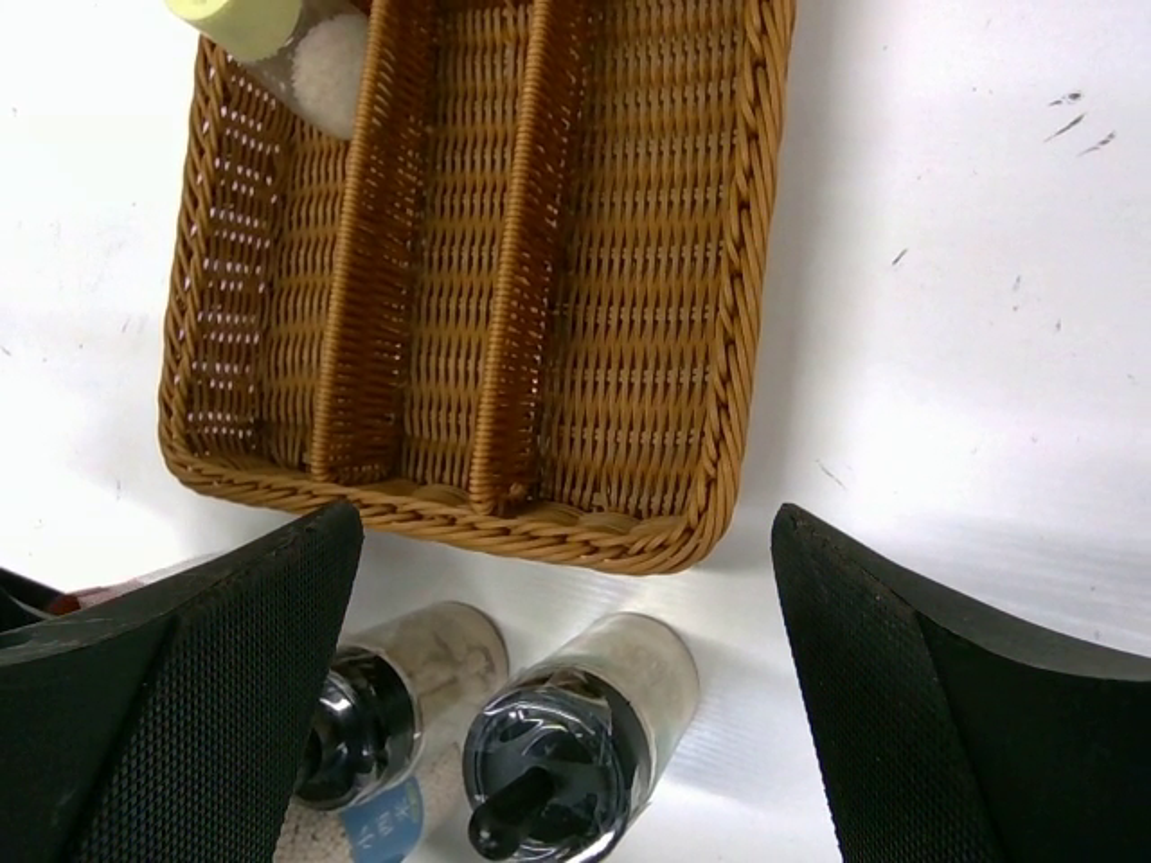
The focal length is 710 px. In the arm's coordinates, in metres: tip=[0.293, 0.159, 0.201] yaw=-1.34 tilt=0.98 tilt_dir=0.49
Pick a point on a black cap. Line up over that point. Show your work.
Black cap: at (558, 756)
Going straight down, the gripper lands at: (694, 496)
Offset right in the image ≈ -0.034 m
Offset up in the image ≈ -0.083 m
Image right, in the arm's axes = (cos(yaw), sin(yaw)) = (cos(-1.34), sin(-1.34)) = (0.229, -0.973)
Image up, in the arm's axes = (-sin(yaw), cos(yaw)) = (0.973, 0.229)
Move = offset right × image right + offset up × image up = -0.034 × (0.229, -0.973) + (-0.083) × (0.973, 0.229) = (-0.089, 0.014) m
Goal = tip + move = (0.293, 0.159) + (-0.089, 0.014) = (0.204, 0.173) m
Length of the move = √((-0.089)² + 0.014²) = 0.090 m
Already lined up (within 0.02 m)? 0.090 ≥ 0.02, so no
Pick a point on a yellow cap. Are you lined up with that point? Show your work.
Yellow cap: at (249, 27)
Going straight down, the gripper lands at: (694, 496)
Offset right in the image ≈ -0.178 m
Offset up in the image ≈ 0.195 m
Image right, in the arm's axes = (cos(yaw), sin(yaw)) = (cos(-1.34), sin(-1.34)) = (0.229, -0.973)
Image up, in the arm's axes = (-sin(yaw), cos(yaw)) = (0.973, 0.229)
Move = offset right × image right + offset up × image up = -0.178 × (0.229, -0.973) + 0.195 × (0.973, 0.229) = (0.149, 0.218) m
Goal = tip + move = (0.293, 0.159) + (0.149, 0.218) = (0.442, 0.377) m
Length of the move = √(0.149² + 0.218²) = 0.264 m
Lined up (within 0.02 m)? 0.264 ≥ 0.02, so no
